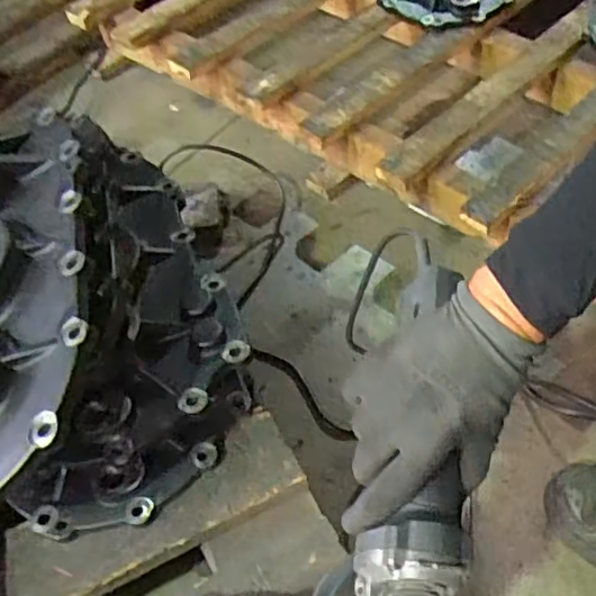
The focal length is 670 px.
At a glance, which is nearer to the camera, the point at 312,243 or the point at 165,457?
the point at 165,457

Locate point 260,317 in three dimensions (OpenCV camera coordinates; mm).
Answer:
(-44, 29, 892)

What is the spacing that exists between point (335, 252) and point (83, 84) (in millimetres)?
582

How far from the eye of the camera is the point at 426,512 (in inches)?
16.02

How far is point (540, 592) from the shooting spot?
60.7 centimetres

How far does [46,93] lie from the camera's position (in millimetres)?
1330

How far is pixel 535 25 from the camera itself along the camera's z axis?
3.591 feet

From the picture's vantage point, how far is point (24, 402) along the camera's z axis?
493mm

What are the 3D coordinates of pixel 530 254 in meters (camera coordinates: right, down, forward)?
(0.143, -0.026, 0.402)

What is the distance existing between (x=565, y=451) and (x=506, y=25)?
0.701 metres

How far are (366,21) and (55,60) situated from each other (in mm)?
575

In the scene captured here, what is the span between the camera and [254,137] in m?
1.137

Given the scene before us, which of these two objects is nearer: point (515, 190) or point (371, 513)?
point (371, 513)

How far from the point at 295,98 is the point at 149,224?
343 mm

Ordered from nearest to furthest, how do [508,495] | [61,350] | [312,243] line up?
[61,350]
[508,495]
[312,243]

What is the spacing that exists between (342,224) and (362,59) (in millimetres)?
329

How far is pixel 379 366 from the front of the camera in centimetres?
43.2

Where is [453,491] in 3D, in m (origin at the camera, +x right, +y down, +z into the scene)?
(0.102, 0.126, 0.415)

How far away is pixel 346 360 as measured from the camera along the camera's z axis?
815mm

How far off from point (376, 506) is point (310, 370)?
40.1 cm

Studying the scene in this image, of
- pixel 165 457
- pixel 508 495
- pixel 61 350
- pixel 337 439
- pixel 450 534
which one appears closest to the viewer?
pixel 450 534

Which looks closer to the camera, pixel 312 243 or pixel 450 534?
pixel 450 534

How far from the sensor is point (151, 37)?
111.9cm
